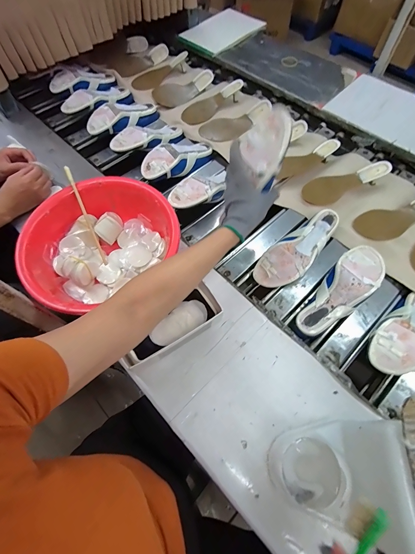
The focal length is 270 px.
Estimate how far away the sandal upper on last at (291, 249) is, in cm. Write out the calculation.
Edge pixels: (254, 281), (339, 219)
Actual span ≈ 23.3 cm
Apparent span = √((339 − 254)² + (281 − 219)²) = 105 px
Depth = focal length × actual span ÷ apparent span = 270 × 23.3 ÷ 105 = 59.9 cm
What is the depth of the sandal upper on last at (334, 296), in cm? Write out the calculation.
Edge pixels: (299, 332), (379, 253)
Actual span ≈ 22.8 cm
Apparent span = √((379 − 299)² + (332 − 253)²) = 112 px
Depth = focal length × actual span ÷ apparent span = 270 × 22.8 ÷ 112 = 55.0 cm
